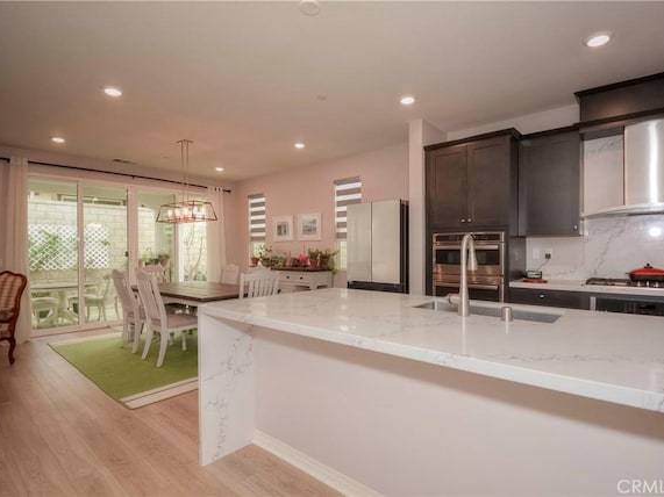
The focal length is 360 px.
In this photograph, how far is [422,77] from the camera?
2.83 m

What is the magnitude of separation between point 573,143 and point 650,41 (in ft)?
3.41

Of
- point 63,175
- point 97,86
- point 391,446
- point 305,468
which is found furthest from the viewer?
point 63,175

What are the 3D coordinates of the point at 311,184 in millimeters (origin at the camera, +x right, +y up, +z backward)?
(-331, 1049, -5816)

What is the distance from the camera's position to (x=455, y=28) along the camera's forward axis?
2.20 metres

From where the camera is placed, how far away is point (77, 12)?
6.92 feet

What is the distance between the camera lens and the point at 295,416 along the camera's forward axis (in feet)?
6.75

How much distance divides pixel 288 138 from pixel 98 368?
322 centimetres

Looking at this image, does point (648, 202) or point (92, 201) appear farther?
point (92, 201)

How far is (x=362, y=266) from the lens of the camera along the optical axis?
433 centimetres

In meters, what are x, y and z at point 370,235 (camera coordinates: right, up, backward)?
(0.47, 0.16, -4.25)

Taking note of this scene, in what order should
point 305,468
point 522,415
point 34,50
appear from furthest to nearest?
point 34,50 → point 305,468 → point 522,415

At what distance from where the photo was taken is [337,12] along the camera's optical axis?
2.06 metres

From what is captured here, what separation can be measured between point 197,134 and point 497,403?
4.13 m

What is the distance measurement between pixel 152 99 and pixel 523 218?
3.68 metres

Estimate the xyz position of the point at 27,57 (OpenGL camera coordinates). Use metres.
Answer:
(-2.13, 1.34, -2.60)

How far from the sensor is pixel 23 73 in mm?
2839

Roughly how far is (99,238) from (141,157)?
144 cm

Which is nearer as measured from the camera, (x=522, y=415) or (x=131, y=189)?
(x=522, y=415)

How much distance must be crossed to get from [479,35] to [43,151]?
5.66 metres

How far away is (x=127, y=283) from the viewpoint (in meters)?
4.20

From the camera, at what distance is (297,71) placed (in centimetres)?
276

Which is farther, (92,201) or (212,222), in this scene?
(212,222)
